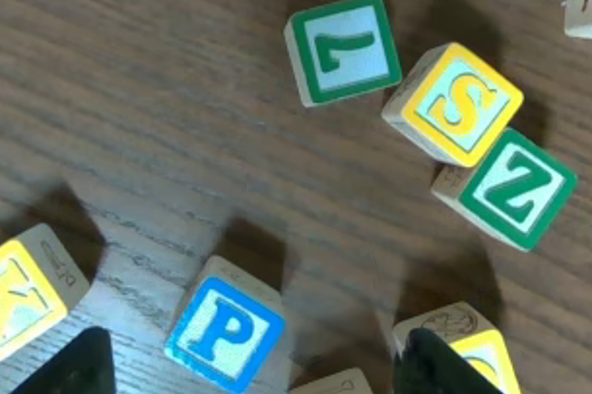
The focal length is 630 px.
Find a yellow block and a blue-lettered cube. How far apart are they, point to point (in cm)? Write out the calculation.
Yellow block: pixel (464, 103), depth ≈ 20.0 cm
Blue-lettered cube: pixel (231, 317), depth ≈ 20.1 cm
Gap across the image ≈ 10.0 cm
Depth gap = 20.1 - 20.0 = 0.1 cm
Distance = √(gap across the image² + depth gap²) = √(10.0² + 0.1²) = 10.0 cm
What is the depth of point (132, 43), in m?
0.227
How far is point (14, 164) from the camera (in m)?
0.228
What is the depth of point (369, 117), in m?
0.230
